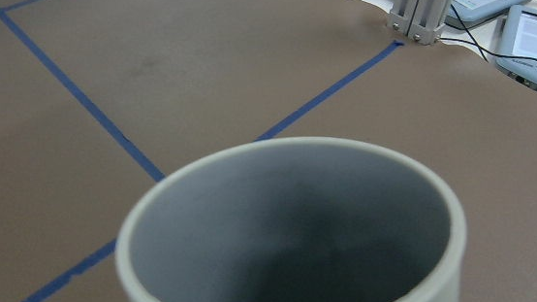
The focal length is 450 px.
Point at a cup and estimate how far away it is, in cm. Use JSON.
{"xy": [308, 239], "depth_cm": 15.3}
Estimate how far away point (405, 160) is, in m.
0.131
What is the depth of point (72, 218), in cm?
37.9
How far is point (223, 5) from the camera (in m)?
0.636
